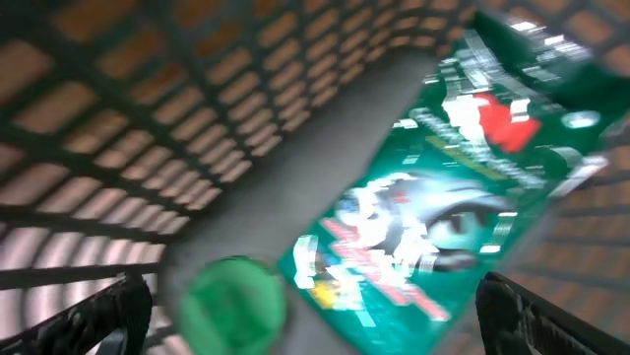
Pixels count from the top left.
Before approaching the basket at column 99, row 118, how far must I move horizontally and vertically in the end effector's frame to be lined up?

9.6cm left, 3.3cm up

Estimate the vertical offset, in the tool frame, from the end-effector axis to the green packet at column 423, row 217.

6.8cm down

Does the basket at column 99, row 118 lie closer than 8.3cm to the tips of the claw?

no

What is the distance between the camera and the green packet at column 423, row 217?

25.5cm

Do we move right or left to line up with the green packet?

right

